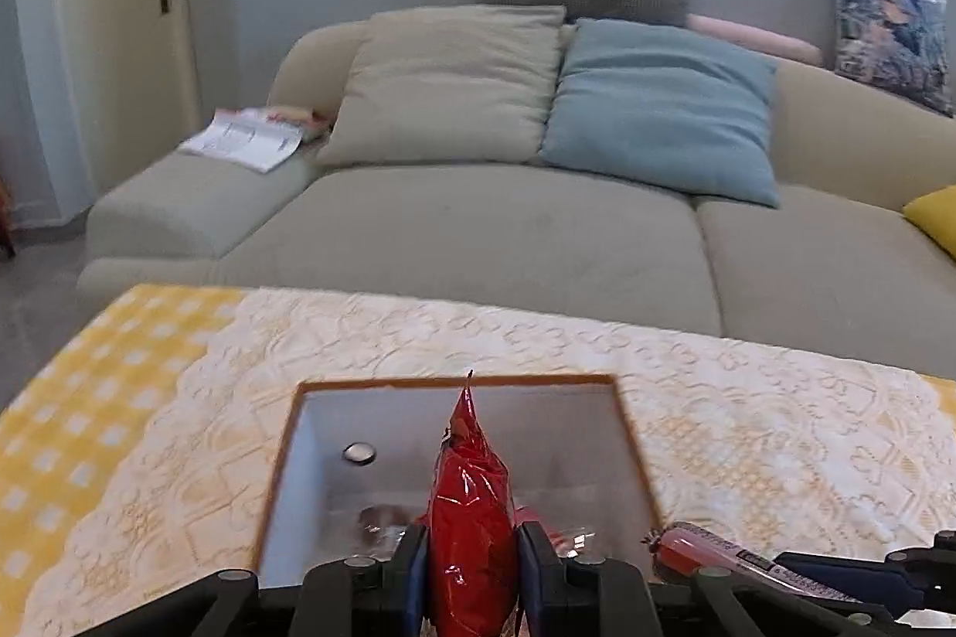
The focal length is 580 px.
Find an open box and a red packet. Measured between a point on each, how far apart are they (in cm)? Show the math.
Open box: at (631, 456), depth ~ 31.4 cm
Red packet: at (473, 541), depth ~ 12.9 cm
Offset in the image plane ~ 8.6 cm
Depth offset = 31.4 - 12.9 = 18.5 cm
Total distance = sqrt(offset in the image plane**2 + depth offset**2) = sqrt(8.6**2 + 18.5**2) = 20.4 cm
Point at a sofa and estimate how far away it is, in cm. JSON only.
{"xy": [477, 247], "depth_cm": 73.9}
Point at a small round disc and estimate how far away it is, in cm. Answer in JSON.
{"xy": [358, 454], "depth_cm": 39.2}
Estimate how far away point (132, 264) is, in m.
0.77
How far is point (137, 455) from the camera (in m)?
0.46
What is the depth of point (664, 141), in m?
0.87
